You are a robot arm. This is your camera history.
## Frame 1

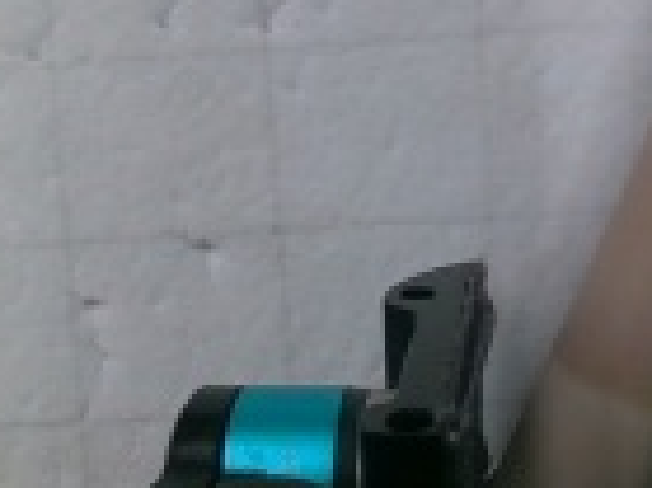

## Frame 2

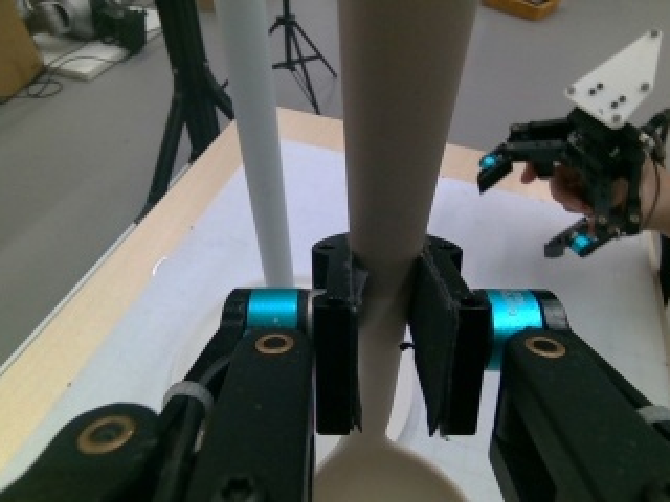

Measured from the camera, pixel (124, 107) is 1.812 meters away.
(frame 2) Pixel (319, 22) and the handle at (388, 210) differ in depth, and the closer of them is the handle at (388, 210).
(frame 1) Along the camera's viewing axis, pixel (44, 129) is 0.120 meters out.
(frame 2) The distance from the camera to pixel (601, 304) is 0.461 meters.
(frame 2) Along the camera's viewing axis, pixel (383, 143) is 0.073 meters out.
